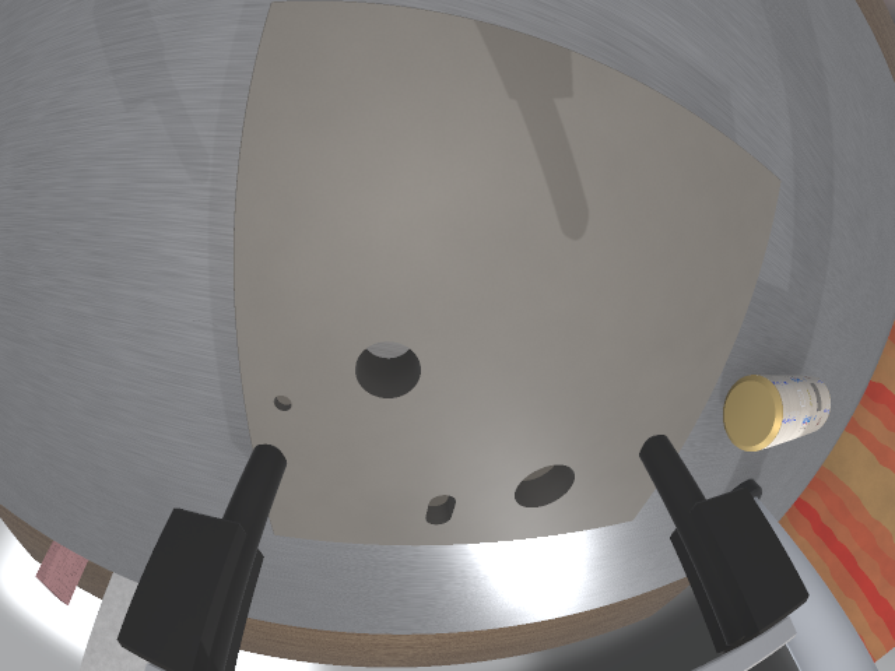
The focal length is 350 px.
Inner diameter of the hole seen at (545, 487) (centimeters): 3 cm
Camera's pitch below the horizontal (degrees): 64°
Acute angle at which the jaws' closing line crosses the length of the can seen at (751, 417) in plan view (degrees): 8°
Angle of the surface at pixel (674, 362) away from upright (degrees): 90°
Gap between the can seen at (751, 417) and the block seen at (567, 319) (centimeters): 7 cm
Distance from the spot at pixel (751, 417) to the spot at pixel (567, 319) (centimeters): 18 cm
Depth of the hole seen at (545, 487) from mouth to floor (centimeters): 2 cm
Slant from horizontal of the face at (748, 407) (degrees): 90°
